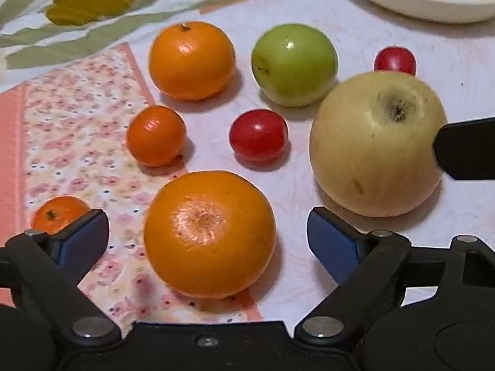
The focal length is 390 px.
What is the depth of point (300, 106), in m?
0.254
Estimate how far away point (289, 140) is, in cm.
23.6
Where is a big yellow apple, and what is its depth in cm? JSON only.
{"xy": [375, 128], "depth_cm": 15.6}
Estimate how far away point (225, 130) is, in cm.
25.3
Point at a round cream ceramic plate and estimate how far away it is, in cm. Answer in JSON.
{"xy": [453, 5], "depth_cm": 25.7}
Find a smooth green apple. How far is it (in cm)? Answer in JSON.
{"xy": [293, 57], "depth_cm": 22.7}
